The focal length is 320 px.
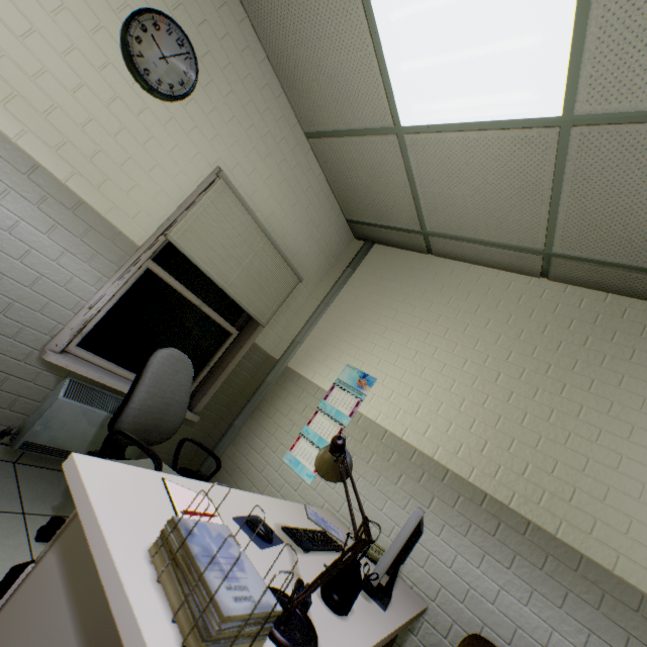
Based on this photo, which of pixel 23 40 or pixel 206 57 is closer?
pixel 23 40

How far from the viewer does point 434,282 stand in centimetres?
306

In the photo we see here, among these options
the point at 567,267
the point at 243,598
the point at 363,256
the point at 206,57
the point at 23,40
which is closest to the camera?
the point at 243,598

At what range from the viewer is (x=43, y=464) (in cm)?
226

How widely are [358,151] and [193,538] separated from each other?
9.10 feet

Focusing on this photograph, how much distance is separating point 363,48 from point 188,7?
1.12m

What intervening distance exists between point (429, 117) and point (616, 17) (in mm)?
935

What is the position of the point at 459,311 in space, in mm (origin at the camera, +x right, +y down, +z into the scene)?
(1173, -100, 2791)

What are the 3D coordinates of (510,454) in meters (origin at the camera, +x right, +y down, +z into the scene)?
(1.21, 0.85, 2.10)

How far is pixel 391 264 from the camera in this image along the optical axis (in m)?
3.41

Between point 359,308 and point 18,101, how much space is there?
2699mm

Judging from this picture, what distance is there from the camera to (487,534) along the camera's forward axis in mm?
1942

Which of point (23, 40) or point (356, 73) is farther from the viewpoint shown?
point (356, 73)

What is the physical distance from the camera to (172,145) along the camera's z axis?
2.20 m

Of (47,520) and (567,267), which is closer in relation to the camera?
(47,520)

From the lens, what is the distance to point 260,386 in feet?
10.6

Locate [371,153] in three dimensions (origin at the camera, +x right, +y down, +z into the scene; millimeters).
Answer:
(386, -1371, 2604)

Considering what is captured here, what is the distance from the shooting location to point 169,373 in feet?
6.34

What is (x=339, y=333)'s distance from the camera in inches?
127

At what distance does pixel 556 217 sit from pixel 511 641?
2.46 m

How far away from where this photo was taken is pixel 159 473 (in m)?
1.20

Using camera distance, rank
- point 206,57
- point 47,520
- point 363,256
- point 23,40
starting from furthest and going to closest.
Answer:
point 363,256 > point 206,57 > point 47,520 > point 23,40

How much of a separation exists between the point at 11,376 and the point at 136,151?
5.26 ft
